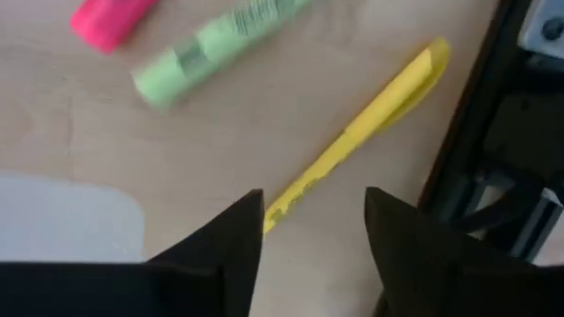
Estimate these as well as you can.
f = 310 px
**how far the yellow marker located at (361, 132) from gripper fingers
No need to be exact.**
2 in

